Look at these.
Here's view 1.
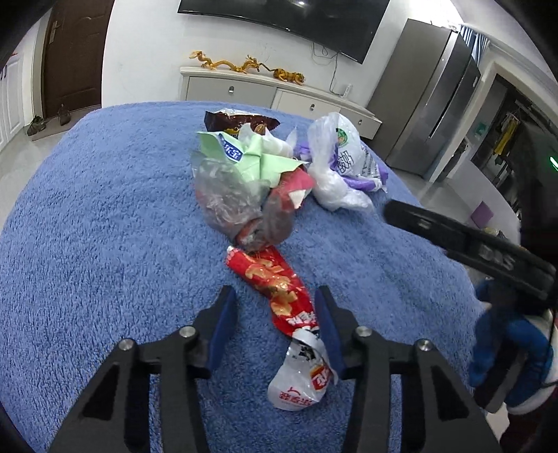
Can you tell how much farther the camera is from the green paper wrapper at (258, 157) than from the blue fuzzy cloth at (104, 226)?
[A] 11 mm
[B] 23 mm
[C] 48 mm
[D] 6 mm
C
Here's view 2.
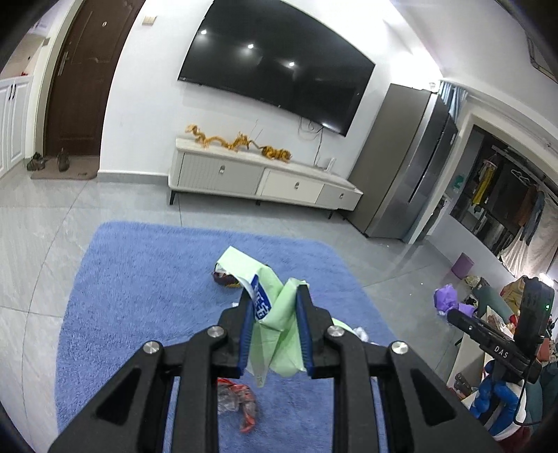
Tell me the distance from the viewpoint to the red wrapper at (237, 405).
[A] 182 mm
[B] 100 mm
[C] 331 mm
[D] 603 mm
A
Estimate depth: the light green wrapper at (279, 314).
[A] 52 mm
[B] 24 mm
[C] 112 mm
C
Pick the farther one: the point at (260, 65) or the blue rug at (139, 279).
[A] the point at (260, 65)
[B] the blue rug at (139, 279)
A
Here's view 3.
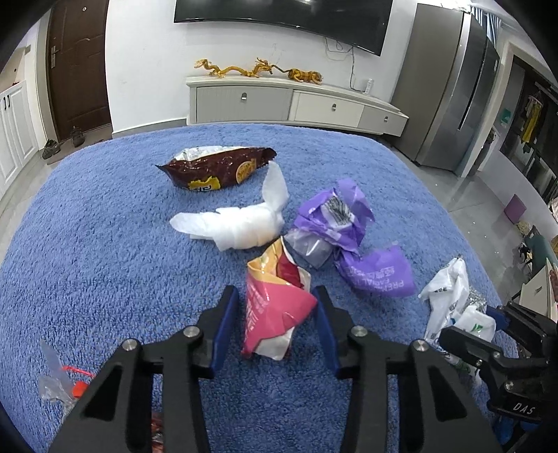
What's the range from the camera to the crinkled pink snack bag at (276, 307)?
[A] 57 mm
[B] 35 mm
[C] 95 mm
C
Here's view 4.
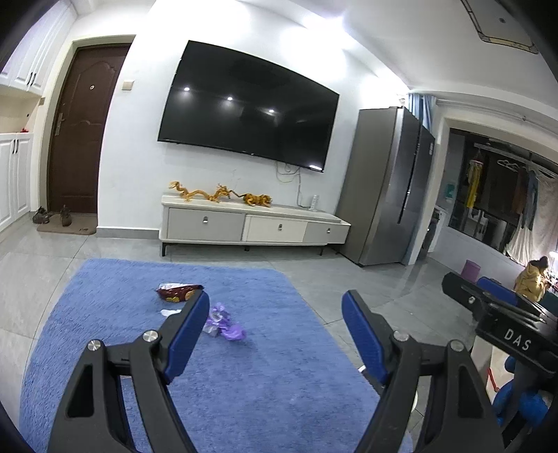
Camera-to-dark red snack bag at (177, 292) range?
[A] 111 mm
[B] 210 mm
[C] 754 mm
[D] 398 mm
D
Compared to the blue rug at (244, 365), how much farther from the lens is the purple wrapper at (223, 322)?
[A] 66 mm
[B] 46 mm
B
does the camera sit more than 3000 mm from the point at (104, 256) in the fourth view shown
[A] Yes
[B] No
B
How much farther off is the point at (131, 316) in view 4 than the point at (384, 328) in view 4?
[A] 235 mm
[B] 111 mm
A
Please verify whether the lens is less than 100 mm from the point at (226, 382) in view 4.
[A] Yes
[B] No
B
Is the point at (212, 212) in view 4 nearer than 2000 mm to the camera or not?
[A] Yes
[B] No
A
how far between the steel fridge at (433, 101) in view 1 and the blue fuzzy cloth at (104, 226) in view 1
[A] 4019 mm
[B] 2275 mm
B
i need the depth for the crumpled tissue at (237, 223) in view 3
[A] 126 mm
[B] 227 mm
A
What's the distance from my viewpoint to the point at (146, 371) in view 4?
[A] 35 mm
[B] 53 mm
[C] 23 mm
B
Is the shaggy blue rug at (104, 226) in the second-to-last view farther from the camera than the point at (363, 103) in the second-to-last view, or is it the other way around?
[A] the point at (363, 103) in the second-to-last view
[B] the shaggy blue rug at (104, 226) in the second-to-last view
A
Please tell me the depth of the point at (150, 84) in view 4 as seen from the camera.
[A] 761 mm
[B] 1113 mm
B
